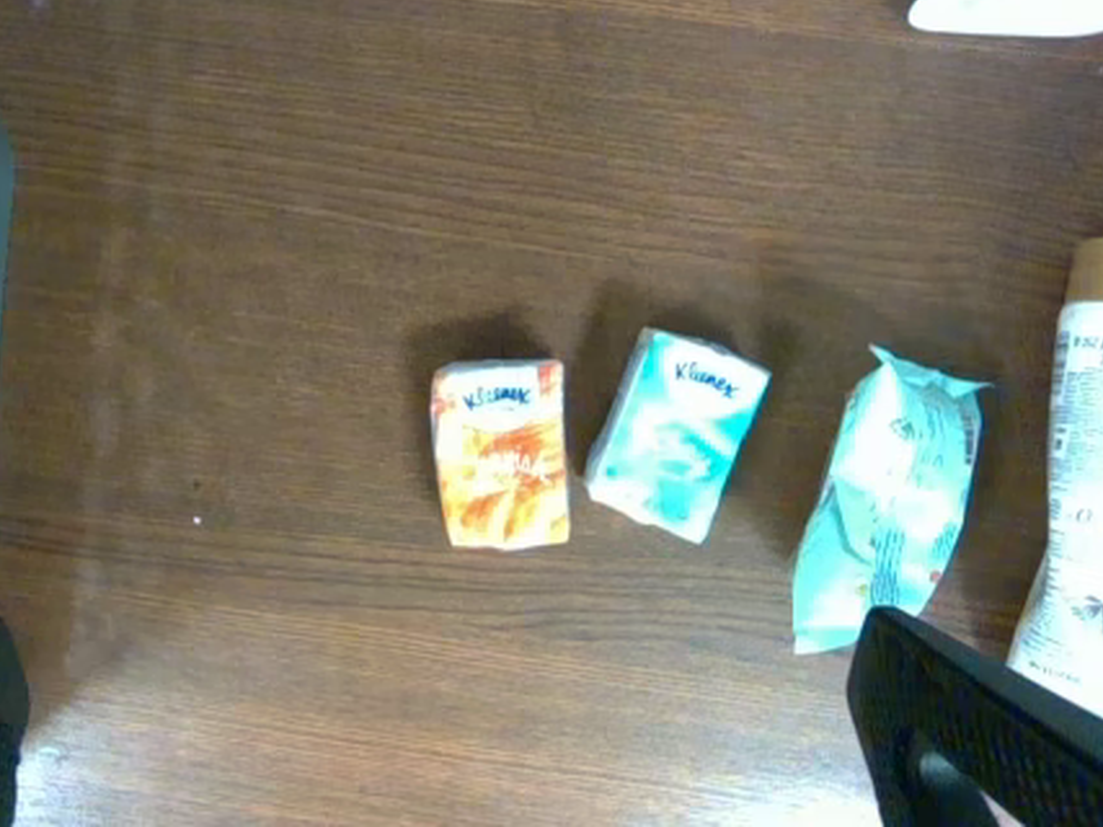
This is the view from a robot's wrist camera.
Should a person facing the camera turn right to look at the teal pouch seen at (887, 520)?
no

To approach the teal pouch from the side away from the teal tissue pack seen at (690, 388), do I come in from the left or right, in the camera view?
right

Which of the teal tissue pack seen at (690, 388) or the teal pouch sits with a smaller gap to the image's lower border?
the teal pouch

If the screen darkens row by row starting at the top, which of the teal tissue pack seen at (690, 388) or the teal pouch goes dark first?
the teal tissue pack

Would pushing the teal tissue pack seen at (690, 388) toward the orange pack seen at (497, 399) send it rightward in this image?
no

